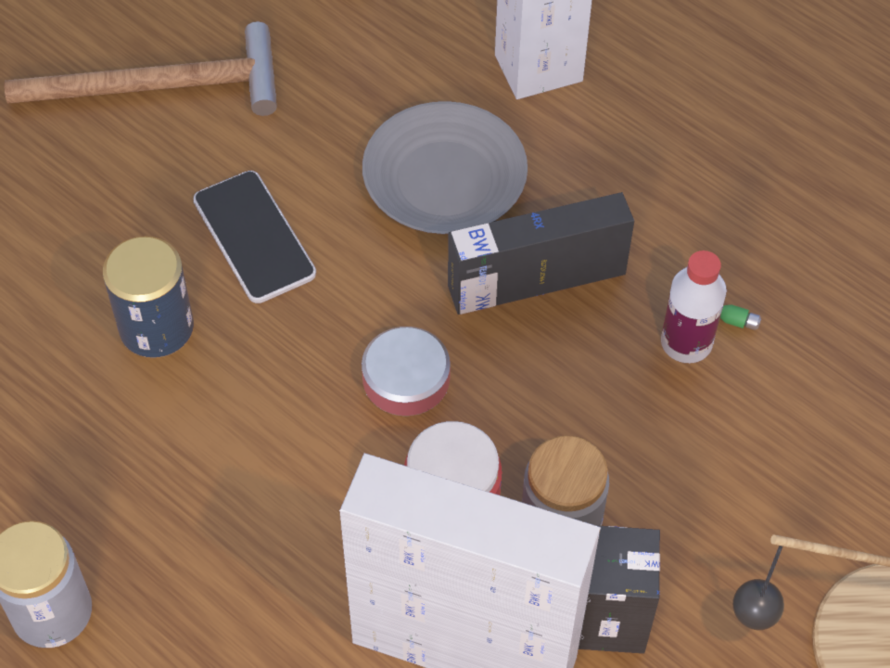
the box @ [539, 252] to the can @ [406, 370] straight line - 0.17 meters
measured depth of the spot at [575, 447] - 1.59 meters
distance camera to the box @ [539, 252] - 1.72 meters
